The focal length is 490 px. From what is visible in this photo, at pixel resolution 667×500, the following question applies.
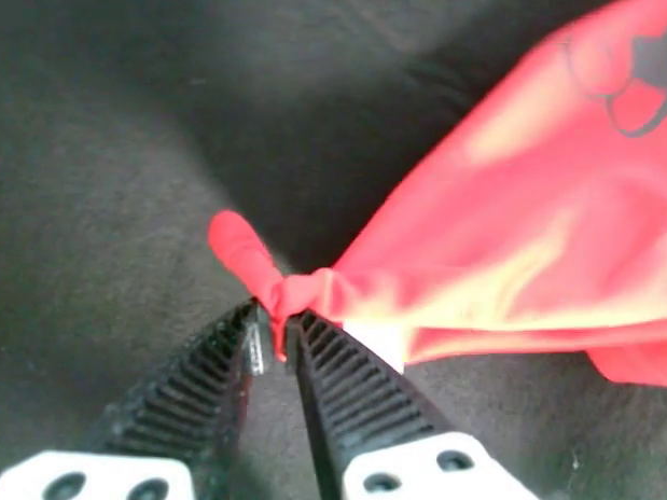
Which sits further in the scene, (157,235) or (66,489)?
(157,235)

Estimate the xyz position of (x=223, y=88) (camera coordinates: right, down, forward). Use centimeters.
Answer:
(-3.5, -5.1, 15.5)

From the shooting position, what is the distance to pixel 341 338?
0.11 metres

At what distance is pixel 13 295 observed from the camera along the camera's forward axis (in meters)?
0.18

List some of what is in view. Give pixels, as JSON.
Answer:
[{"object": "crumpled red fabric shirt", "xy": [505, 239]}]

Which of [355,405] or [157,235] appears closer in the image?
[355,405]

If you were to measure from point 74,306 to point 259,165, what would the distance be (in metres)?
0.08

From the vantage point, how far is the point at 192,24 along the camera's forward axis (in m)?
0.15

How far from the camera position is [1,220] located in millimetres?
173

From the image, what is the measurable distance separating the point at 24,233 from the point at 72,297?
0.03 m

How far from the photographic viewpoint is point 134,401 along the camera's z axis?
0.276 feet

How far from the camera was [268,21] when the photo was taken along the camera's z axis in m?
0.15

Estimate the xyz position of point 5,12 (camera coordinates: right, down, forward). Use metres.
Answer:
(-0.110, -0.080, 0.162)

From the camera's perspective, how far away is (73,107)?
16.3 centimetres

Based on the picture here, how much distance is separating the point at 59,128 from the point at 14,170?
0.02 metres

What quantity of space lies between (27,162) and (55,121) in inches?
0.71

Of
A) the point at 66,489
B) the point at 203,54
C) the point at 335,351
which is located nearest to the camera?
the point at 66,489

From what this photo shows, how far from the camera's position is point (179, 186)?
0.16m
